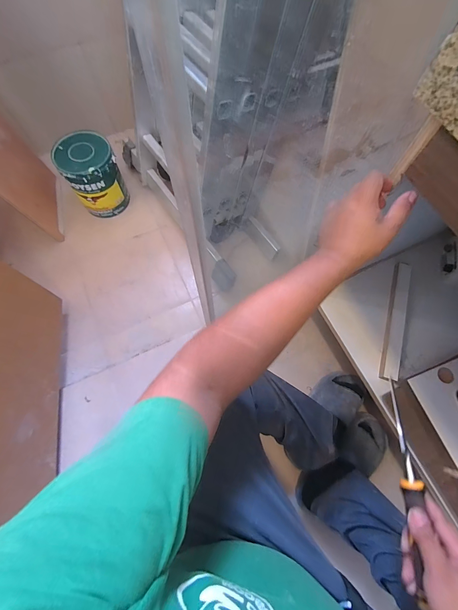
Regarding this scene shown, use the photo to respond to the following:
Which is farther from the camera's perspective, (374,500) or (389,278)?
(389,278)

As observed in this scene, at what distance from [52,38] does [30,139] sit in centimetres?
37.4

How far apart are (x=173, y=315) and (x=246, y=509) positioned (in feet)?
2.03

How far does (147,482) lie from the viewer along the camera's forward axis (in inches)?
8.07

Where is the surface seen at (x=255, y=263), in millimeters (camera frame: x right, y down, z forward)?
(95, -152, 1010)

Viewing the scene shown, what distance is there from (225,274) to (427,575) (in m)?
0.70

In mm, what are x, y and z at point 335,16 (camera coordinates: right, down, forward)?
(195, -529, 508)

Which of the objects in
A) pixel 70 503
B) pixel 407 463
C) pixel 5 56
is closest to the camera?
pixel 70 503

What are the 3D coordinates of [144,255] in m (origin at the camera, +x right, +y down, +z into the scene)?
(-0.306, -0.178, 1.003)

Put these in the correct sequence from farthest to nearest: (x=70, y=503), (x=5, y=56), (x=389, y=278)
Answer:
(x=5, y=56), (x=389, y=278), (x=70, y=503)

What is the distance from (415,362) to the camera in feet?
2.24

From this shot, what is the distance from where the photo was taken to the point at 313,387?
2.657ft

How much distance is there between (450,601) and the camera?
0.29 m

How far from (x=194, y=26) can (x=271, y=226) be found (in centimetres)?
52.4

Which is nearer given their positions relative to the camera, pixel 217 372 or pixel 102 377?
pixel 217 372

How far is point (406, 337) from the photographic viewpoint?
2.295ft

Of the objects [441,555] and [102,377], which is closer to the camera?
[441,555]

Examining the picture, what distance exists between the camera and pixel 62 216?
1001 millimetres

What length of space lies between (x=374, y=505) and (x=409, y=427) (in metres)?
0.18

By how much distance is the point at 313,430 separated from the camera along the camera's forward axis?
62.8cm

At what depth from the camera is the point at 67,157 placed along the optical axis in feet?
2.78

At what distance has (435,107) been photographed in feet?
0.89

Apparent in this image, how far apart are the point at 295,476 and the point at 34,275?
103.5cm
